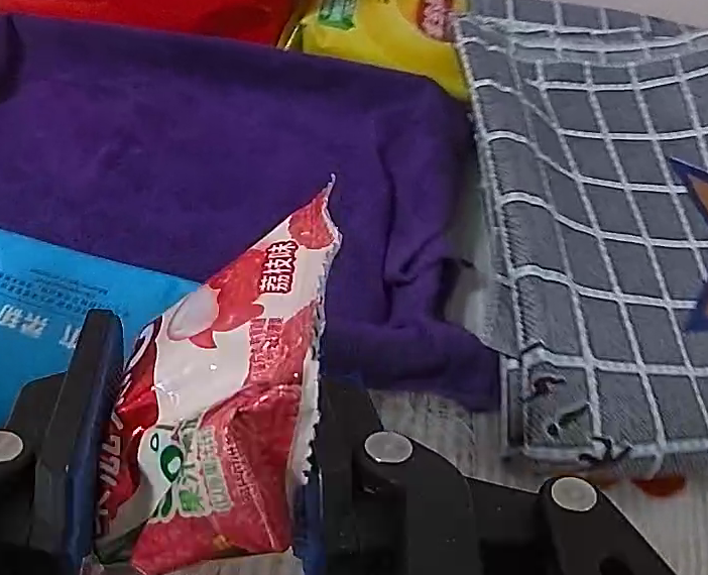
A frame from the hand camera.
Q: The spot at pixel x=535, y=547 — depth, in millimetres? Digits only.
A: 77
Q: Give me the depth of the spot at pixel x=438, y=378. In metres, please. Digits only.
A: 0.286
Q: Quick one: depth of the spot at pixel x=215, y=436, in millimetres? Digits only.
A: 81
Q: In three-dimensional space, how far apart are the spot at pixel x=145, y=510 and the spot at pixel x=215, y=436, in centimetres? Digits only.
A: 1.5
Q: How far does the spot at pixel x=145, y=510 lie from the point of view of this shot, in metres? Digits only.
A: 0.080
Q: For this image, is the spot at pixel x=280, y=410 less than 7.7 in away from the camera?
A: yes
